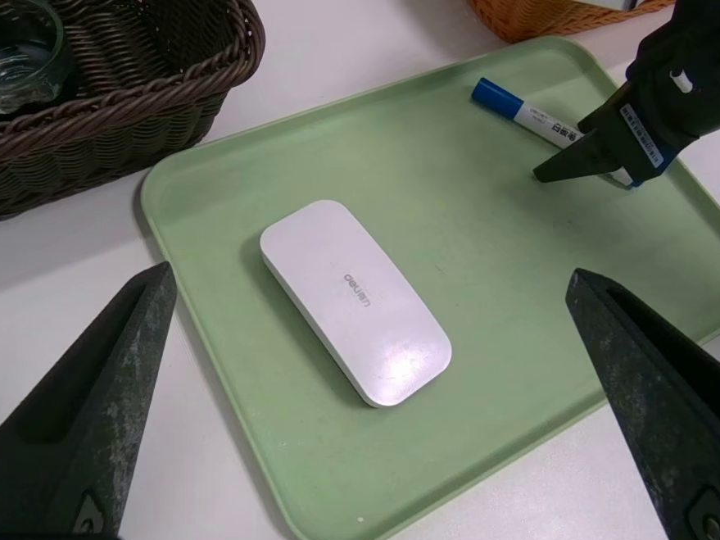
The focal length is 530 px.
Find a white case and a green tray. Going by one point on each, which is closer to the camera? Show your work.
White case: at (353, 296), depth ≈ 30.2 cm
Green tray: at (400, 152), depth ≈ 38.5 cm
Compare the depths: 30.2 < 38.5
Answer: white case
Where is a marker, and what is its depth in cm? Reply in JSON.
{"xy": [491, 95], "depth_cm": 39.9}
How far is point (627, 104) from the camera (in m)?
0.301
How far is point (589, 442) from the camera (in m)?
0.320
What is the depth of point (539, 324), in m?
0.344
